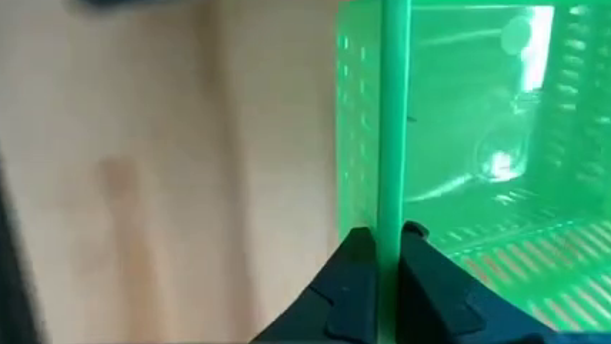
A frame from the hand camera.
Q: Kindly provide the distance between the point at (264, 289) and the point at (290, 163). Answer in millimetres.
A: ~62 mm
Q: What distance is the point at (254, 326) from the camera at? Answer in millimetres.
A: ~226 mm
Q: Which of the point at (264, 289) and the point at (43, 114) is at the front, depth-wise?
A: the point at (43, 114)
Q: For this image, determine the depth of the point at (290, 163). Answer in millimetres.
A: ~209 mm
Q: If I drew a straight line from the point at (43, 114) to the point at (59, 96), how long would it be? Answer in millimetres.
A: ~10 mm
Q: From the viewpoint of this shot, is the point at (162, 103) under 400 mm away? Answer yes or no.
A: yes
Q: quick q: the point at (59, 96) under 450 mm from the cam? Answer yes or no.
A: yes
